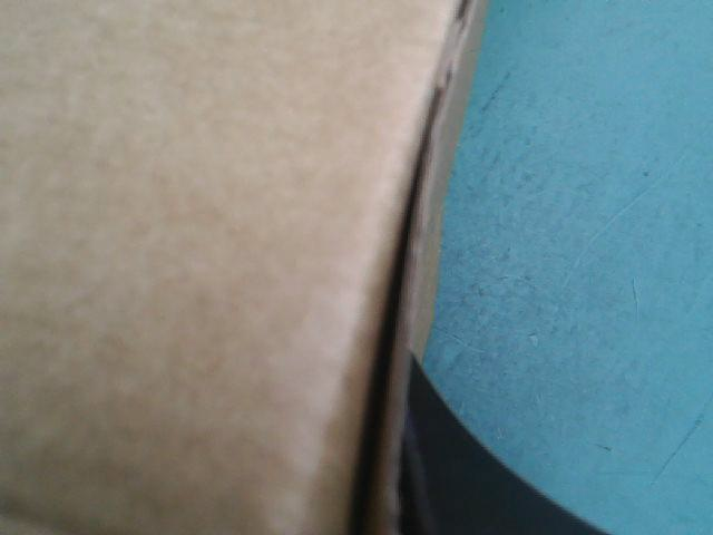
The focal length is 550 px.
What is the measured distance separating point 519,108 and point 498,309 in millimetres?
99

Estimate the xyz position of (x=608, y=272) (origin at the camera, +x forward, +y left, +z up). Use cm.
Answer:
(23.9, -10.9, -1.3)

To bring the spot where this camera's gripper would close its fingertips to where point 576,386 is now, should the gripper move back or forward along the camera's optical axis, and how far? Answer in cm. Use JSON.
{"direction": "forward", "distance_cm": 10.5}

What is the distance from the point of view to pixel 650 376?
0.739 ft

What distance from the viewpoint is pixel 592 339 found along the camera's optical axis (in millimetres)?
232

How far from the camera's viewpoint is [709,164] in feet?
0.81

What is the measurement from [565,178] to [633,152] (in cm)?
3.3

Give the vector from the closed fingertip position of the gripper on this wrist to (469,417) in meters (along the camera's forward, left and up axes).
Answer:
(0.106, -0.046, -0.040)

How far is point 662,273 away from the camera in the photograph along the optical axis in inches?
9.32

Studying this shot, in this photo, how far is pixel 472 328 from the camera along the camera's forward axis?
0.24m

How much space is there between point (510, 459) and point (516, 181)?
4.78 inches

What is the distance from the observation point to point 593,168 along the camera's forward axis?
255 mm

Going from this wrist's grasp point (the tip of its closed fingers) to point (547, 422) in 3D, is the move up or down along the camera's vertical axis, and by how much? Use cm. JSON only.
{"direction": "down", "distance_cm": 4.1}

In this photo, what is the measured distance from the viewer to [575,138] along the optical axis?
0.853ft

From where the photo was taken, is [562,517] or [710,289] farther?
[710,289]

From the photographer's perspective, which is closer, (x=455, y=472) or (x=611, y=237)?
(x=455, y=472)

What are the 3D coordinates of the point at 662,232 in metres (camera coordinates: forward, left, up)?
(0.242, -0.134, 0.004)

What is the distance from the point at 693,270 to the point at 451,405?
0.386ft

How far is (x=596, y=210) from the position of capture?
0.25 metres

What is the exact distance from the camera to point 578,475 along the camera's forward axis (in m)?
0.22

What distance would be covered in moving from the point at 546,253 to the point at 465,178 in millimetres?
50

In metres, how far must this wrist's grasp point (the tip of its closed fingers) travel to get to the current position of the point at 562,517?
0.06

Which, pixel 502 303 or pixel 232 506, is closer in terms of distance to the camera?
pixel 232 506

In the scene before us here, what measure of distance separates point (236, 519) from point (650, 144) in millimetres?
255

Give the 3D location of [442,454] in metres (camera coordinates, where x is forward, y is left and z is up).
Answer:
(0.079, -0.012, -0.030)
